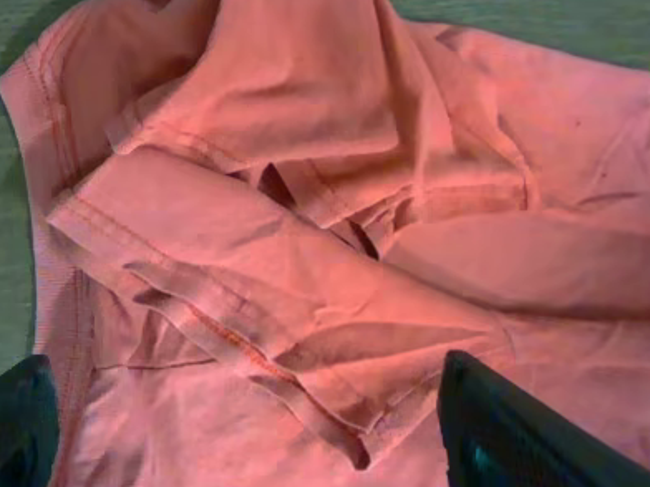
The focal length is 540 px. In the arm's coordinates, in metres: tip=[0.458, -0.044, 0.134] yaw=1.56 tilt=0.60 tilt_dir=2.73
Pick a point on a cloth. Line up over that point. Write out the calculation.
Cloth: at (352, 191)
Spot straight below the gripper: (168, 300)
Gap right in the picture ≈ 0.076 m
Gap up in the picture ≈ 0.047 m
Picture right, in the arm's axes = (cos(yaw), sin(yaw)) = (cos(1.56), sin(1.56)) = (0.011, 1.000)
Picture up, in the arm's axes = (-sin(yaw), cos(yaw)) = (-1.000, 0.011)
Move = gap right · picture right + gap up · picture up = 0.076 · (0.011, 1.000) + 0.047 · (-1.000, 0.011) = (-0.046, 0.077) m
New position = tip + move = (0.458, -0.044) + (-0.046, 0.077) = (0.412, 0.033) m
Distance to move = √((-0.046)² + 0.077²) = 0.090 m
Lined up before the move (within 0.02 m)? 0.090 ≥ 0.02, so no
